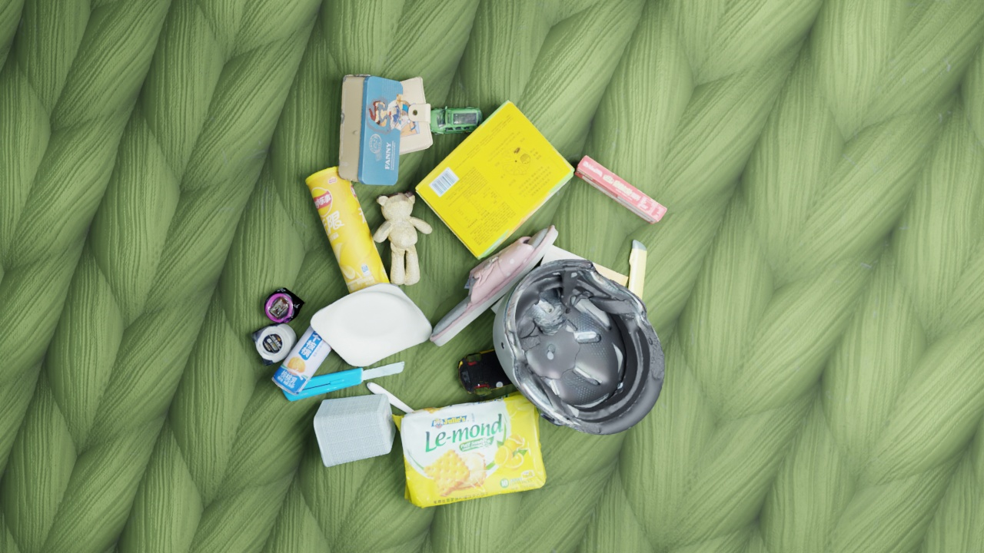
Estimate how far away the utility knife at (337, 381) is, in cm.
120.8
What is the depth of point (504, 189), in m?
1.105
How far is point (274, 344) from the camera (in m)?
1.191
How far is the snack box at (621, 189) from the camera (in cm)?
112.1
